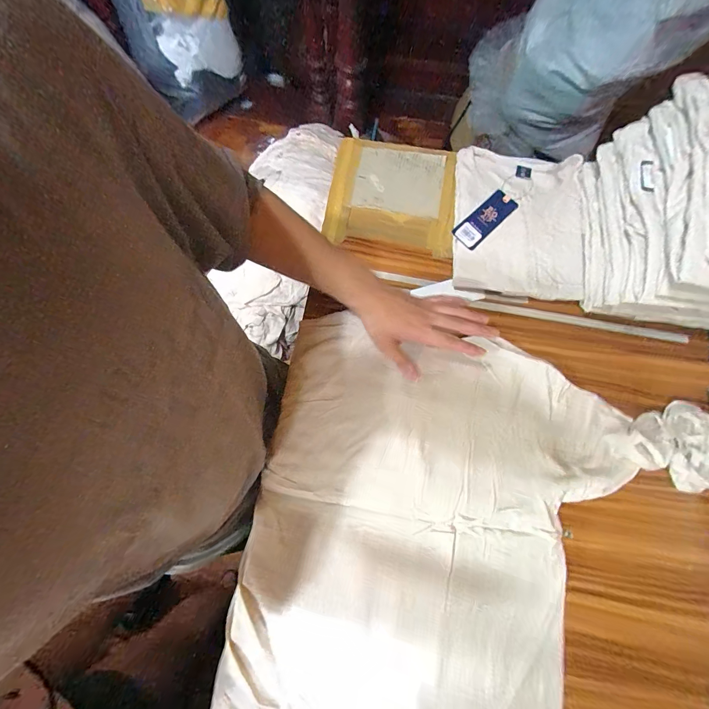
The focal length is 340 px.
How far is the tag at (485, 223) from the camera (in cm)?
56.0
